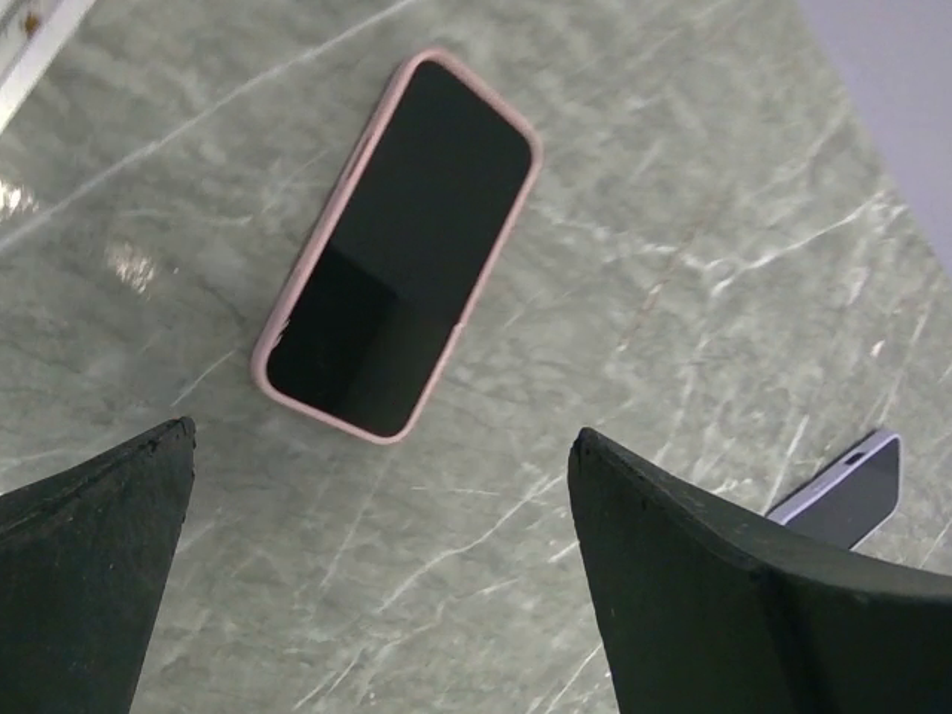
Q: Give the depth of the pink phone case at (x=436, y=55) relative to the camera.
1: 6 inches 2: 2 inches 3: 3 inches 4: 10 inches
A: 4
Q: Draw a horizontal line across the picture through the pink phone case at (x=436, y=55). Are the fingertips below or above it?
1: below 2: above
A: 1
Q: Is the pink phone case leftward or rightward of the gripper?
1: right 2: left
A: 1
